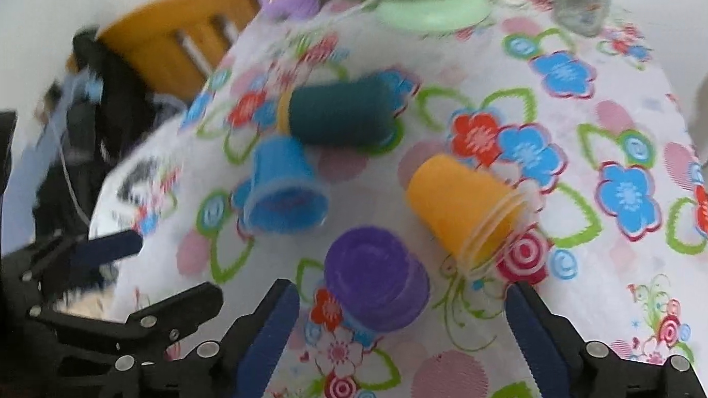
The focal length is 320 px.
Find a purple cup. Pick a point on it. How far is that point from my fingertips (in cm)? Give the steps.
Where the fingertips would meet: pixel (404, 288), depth ~ 12.9 cm
Purple cup: pixel (376, 278), depth ~ 18.1 cm
Forward = object depth - fingertip depth = 18.1 - 12.9 = 5.2 cm
Right of the fingertips ~ -1.6 cm
Down from the fingertips ~ 0.9 cm
Straight-line distance = sqrt(forward**2 + right**2 + down**2) = sqrt(5.2**2 + (-1.6)**2 + 0.9**2) = 5.5 cm
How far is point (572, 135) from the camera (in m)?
0.297
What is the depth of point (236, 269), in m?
0.284
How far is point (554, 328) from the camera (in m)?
0.083
